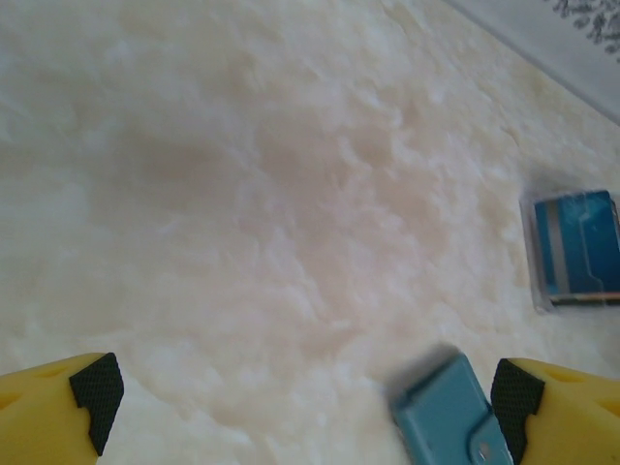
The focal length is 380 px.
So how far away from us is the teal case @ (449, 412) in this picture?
I'd say 23.8 centimeters.
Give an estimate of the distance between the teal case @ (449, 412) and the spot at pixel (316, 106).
The distance is about 22.3 centimeters.
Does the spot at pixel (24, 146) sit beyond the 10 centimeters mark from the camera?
yep
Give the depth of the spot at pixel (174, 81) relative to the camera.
It's about 22.9 centimeters away.
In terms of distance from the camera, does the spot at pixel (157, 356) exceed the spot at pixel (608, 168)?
nope
